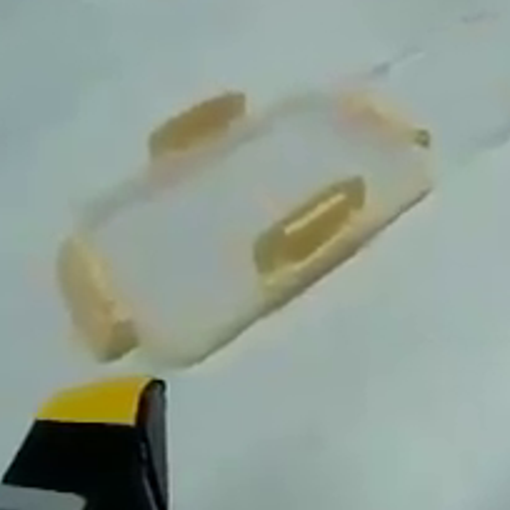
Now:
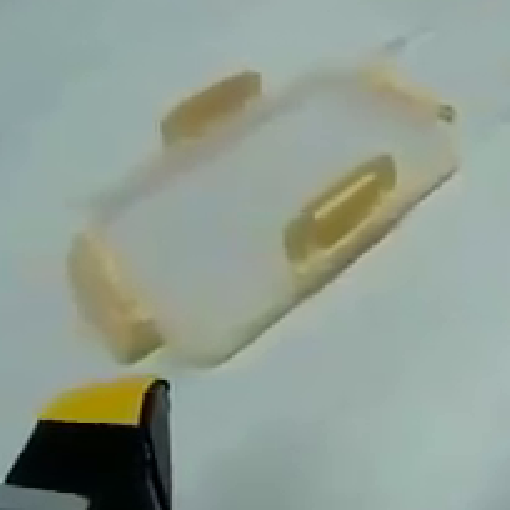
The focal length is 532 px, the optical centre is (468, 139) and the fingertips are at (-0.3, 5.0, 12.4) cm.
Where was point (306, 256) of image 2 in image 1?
[274, 269]
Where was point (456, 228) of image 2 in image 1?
[423, 248]
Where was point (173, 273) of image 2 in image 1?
[154, 280]
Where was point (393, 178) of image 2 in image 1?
[362, 199]
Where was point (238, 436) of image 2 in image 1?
[223, 439]
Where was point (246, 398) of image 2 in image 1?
[227, 403]
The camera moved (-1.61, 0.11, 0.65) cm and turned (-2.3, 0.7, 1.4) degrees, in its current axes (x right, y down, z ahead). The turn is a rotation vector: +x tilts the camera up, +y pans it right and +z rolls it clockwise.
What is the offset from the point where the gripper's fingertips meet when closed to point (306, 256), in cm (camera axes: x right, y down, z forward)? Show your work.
Same point in image 1: (274, 269)
Lens distortion: too large to triangulate
Depth ≈ 19.3 cm
Right of the camera ≈ -6.2 cm
Down from the camera ≈ 4.5 cm
Offset = (right, down, depth) - fingertips = (-6.2, 4.5, 19.3) - (-0.3, 5.0, 12.4) = (-5.9, -0.5, 6.9) cm
Is that point where the fingertips would close? no
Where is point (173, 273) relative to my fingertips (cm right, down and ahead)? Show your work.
Same point in image 1: (154, 280)
Lens distortion: too large to triangulate
Depth ≈ 19.7 cm
Right of the camera ≈ -12.6 cm
Down from the camera ≈ 5.7 cm
Offset = (right, down, depth) - fingertips = (-12.6, 5.7, 19.7) - (-0.3, 5.0, 12.4) = (-12.3, 0.7, 7.3) cm
Is that point where the fingertips would close? no
